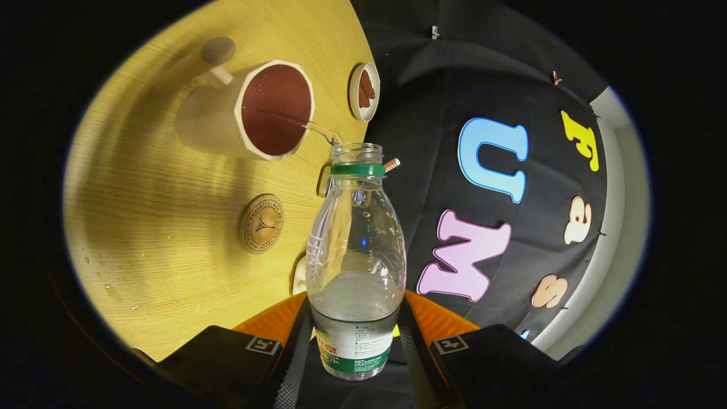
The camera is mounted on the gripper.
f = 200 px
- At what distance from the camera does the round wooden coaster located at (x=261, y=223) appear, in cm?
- It's 25.0 centimeters away.
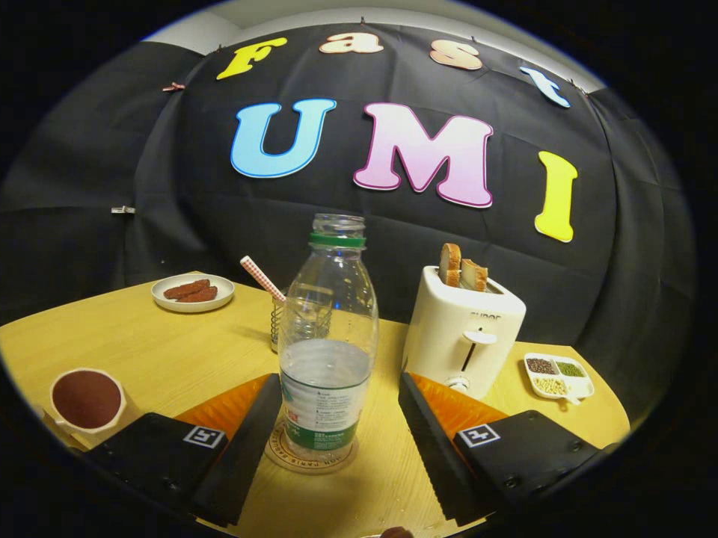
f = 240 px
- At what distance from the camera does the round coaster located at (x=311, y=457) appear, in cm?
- It's 13.2 centimeters away.
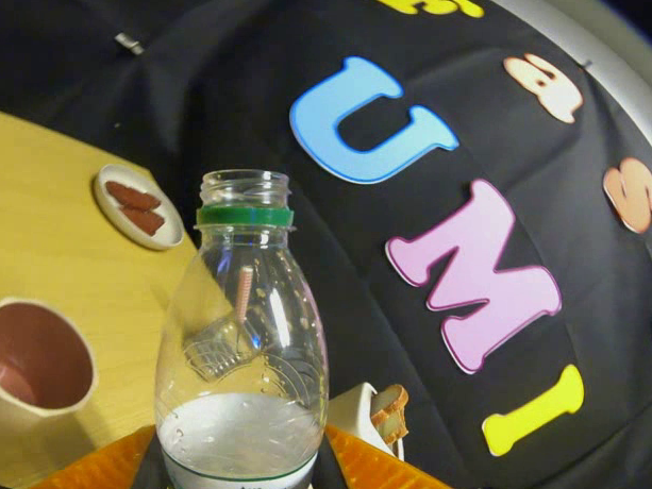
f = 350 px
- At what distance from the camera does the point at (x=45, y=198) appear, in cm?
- It's 37.9 centimeters away.
